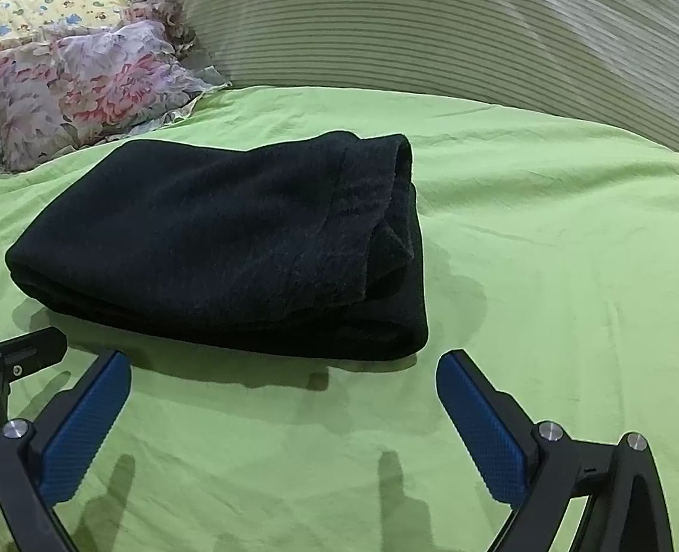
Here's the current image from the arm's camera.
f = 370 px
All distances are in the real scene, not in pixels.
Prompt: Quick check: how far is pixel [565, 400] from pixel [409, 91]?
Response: 42.5 cm.

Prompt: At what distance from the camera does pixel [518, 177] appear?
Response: 28.6 cm.

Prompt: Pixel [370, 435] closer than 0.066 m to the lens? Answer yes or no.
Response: No.

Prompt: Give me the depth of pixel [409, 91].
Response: 44.3 cm.

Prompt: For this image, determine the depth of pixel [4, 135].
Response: 35.8 cm.

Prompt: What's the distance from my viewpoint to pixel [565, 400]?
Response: 14.6 cm.

